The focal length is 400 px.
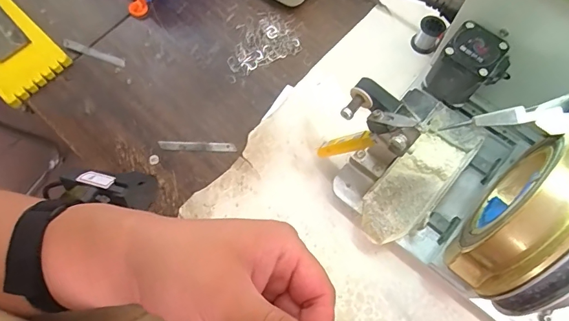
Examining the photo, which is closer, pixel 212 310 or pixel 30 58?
pixel 212 310

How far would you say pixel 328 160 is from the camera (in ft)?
1.34

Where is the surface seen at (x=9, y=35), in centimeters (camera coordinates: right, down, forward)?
(-31.6, -14.4, 46.5)

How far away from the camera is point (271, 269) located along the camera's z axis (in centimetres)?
23.2

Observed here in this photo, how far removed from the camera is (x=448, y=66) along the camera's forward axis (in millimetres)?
334

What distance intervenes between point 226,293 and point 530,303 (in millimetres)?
160

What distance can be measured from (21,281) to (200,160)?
19.2 centimetres

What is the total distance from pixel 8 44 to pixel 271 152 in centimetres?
33.2

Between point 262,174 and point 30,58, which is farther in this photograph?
point 30,58

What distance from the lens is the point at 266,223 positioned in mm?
245

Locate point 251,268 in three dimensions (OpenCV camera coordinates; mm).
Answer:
(-19, 61, 228)

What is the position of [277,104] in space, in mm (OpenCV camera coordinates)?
(-7, -60, 434)

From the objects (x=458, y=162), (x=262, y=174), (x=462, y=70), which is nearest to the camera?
(x=462, y=70)

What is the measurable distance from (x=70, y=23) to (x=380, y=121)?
0.41 meters

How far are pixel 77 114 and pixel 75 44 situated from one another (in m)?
0.09

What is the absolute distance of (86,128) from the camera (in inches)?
17.47

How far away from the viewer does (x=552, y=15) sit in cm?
31.6

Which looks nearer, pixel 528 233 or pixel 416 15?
pixel 528 233

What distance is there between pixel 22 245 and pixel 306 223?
0.759ft

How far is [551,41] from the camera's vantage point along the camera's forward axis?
332 mm

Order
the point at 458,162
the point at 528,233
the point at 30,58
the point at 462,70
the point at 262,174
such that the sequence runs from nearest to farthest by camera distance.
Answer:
the point at 528,233
the point at 462,70
the point at 458,162
the point at 262,174
the point at 30,58

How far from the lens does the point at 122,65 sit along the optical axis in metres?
0.47

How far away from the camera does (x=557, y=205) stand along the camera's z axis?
20.2 cm
